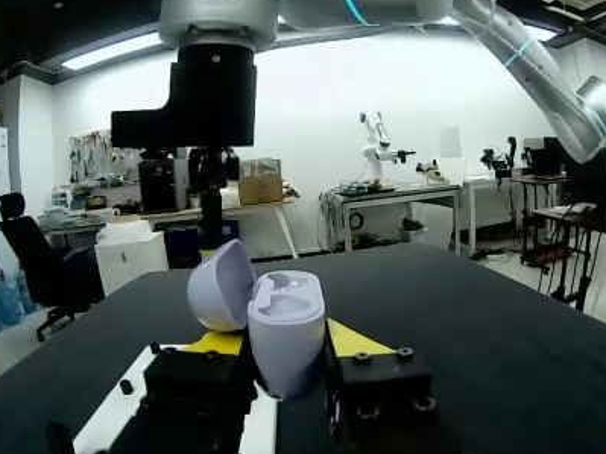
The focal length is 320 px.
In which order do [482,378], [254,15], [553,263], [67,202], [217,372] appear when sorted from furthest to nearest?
[67,202] → [553,263] → [482,378] → [254,15] → [217,372]

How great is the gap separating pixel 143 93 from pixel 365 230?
2750 millimetres

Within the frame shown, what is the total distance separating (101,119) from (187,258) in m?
1.94

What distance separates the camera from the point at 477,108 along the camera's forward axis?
3.04 m

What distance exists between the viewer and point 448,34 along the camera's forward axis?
2952 millimetres

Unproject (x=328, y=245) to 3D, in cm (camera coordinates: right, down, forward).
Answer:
(25.2, 17.9, 313.1)

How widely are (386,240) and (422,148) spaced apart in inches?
40.90

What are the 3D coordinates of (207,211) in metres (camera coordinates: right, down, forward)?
(-0.074, -0.011, 0.239)

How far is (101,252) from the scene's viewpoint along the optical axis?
1924 millimetres

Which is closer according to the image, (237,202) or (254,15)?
(254,15)

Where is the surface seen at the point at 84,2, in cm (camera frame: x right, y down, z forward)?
(-236.9, -238.3, 220.5)

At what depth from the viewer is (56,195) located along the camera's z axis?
2.85 m

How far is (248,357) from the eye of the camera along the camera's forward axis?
0.10 metres

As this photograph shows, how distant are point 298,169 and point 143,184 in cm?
146.0

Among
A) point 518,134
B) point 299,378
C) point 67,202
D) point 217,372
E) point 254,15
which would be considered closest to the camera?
point 217,372

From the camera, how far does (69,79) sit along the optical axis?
285.7 centimetres

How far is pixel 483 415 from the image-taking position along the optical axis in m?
0.19

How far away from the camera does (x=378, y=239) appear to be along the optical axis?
288.7 centimetres

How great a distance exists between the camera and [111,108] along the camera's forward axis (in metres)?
2.93

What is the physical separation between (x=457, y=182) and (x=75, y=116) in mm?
4150

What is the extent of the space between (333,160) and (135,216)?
1.88 m

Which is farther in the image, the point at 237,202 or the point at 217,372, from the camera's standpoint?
the point at 237,202

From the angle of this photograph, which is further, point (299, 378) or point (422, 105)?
point (422, 105)
